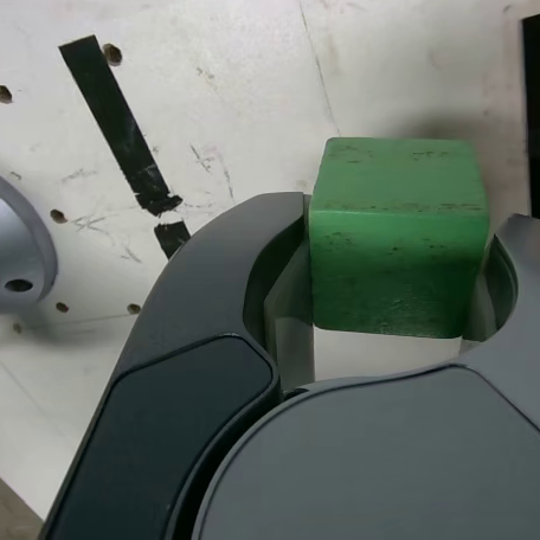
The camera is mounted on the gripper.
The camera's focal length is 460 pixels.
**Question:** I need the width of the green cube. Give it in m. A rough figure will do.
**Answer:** 0.04

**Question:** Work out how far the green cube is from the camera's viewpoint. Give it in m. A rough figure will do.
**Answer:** 0.10

